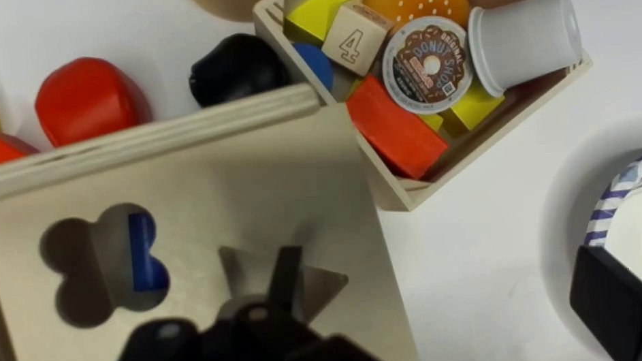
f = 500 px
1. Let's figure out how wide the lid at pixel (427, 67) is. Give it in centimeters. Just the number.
4.5
